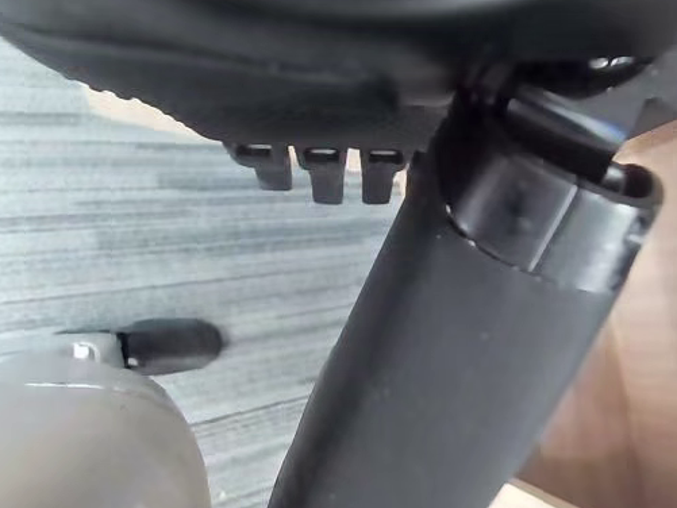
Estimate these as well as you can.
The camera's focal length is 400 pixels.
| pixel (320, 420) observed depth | 2.6 inches. |
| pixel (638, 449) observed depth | 19.1 inches. |
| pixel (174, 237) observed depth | 22.9 inches. |
